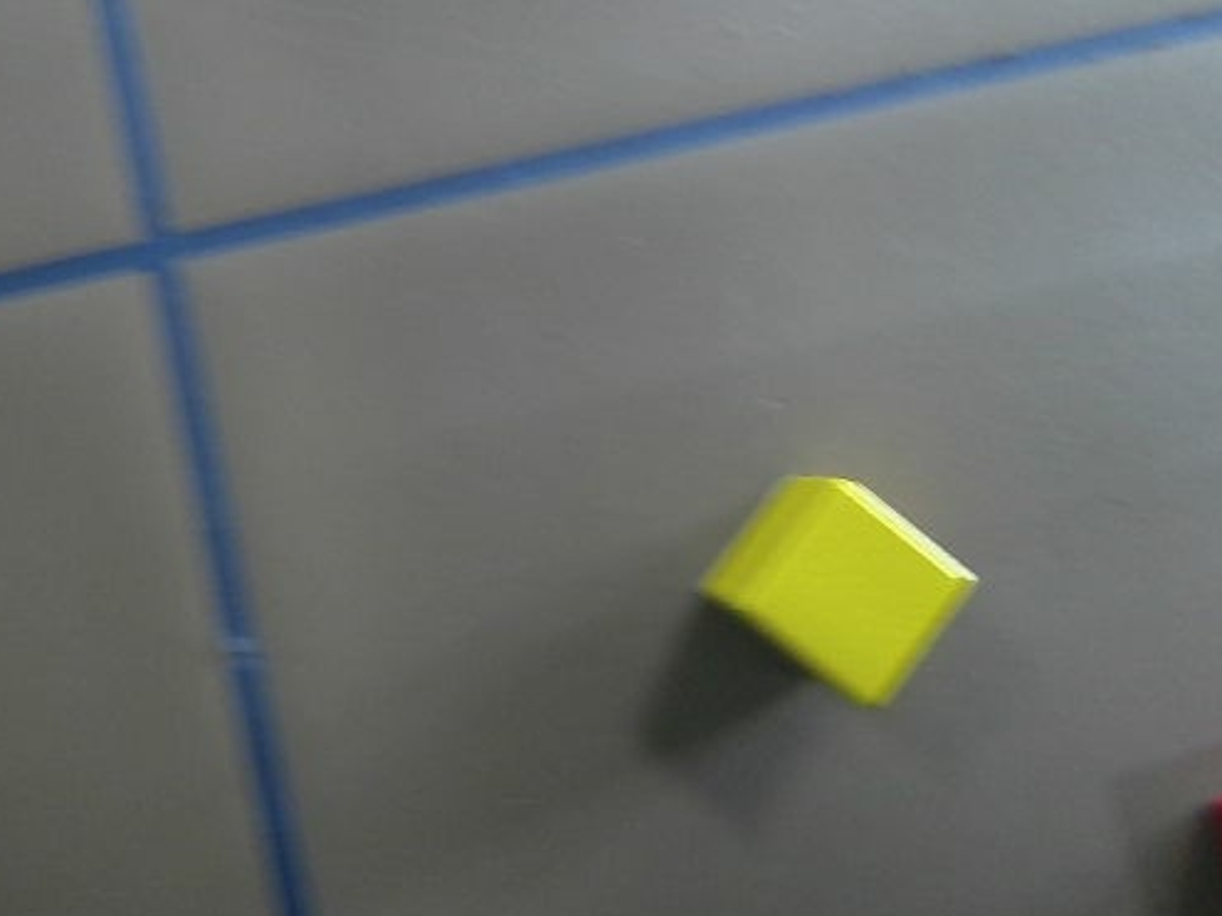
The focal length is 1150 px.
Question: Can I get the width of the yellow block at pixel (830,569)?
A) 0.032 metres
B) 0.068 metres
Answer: B

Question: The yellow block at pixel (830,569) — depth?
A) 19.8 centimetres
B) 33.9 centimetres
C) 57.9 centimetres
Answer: B

